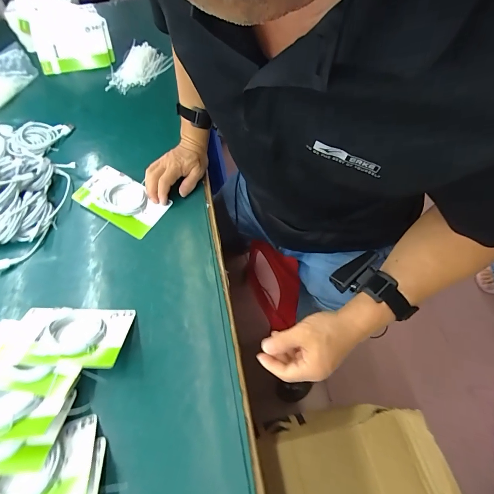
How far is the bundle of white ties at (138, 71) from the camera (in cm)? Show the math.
Edges: (155, 48), (123, 94)
Real size ~ 15.4 cm
Size in pixels = sqrt((155 - 123)**2 + (94 - 48)**2) = 56 px
Focal length ~ 310 px
Distance from the camera = focal length * real size / size in pixels = 310 * 15.4 / 56 = 85.2 cm
